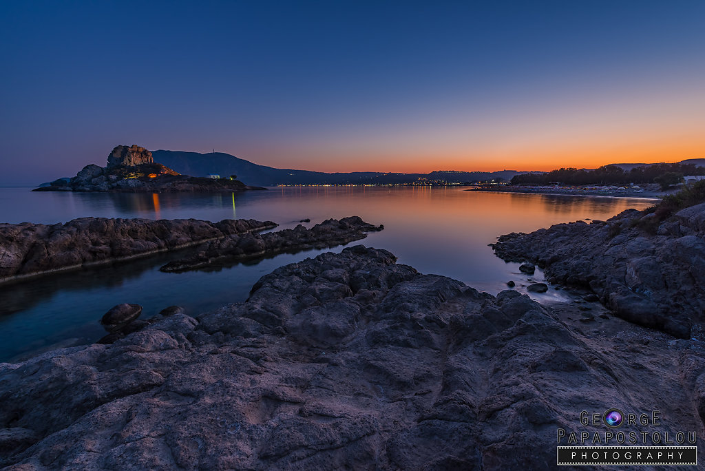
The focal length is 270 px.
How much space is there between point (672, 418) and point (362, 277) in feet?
30.6

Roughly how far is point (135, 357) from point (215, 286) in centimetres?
1034

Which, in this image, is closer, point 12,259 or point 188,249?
point 12,259

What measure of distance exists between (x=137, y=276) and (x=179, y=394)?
657 inches

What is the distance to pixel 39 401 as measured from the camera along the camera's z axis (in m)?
5.16

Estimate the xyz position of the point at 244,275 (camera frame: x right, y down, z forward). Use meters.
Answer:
(-7.38, 2.69, 18.31)

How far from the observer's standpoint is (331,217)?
50.2 m

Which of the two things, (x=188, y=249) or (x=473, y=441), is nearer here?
(x=473, y=441)

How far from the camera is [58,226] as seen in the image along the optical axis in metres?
20.0

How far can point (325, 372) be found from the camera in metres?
5.73

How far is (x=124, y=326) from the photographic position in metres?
10.9

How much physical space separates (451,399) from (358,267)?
1009 centimetres

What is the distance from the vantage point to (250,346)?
6.95 m

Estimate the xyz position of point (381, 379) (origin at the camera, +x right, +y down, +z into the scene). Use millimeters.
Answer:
(592, 2986, 5574)

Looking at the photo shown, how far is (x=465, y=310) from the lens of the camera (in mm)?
8938

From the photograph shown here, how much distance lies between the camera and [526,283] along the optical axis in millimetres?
14906

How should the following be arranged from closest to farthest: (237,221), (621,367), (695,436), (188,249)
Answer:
1. (695,436)
2. (621,367)
3. (188,249)
4. (237,221)

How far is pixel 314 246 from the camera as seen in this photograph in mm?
26625

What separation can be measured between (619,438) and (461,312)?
223 inches

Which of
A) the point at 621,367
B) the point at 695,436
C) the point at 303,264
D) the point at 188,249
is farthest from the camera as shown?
the point at 188,249

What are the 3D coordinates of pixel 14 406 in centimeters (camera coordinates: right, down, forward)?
(-642, 325, 511)

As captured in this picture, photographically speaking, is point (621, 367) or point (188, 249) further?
point (188, 249)

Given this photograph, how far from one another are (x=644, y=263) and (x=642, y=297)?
1469 millimetres
